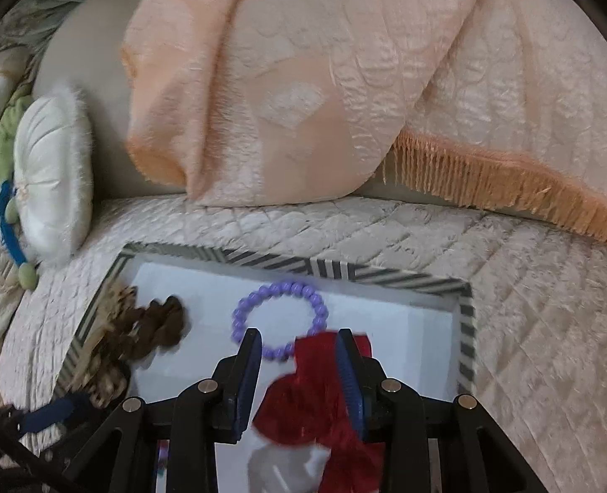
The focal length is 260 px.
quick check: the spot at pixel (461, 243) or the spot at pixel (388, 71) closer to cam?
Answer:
The spot at pixel (388, 71) sits closer.
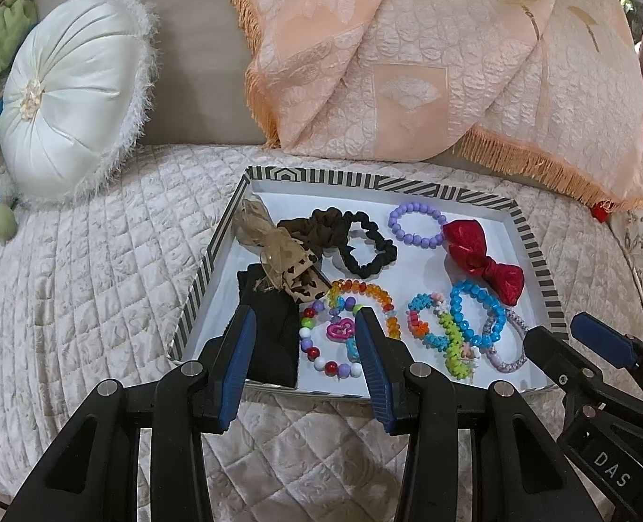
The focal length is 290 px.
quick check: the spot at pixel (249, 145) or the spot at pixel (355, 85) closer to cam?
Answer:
The spot at pixel (355, 85) sits closer.
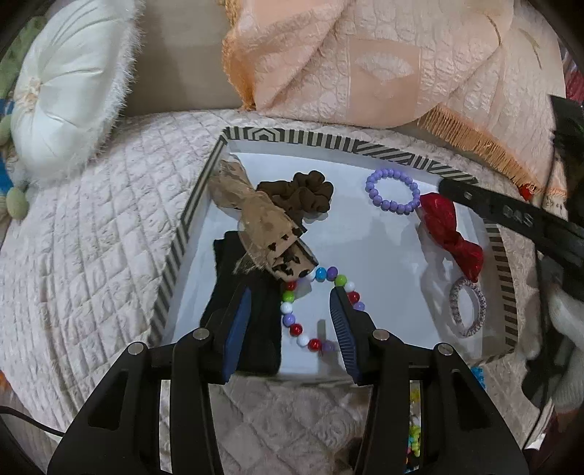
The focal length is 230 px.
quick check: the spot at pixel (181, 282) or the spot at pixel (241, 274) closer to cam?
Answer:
The spot at pixel (241, 274) sits closer.
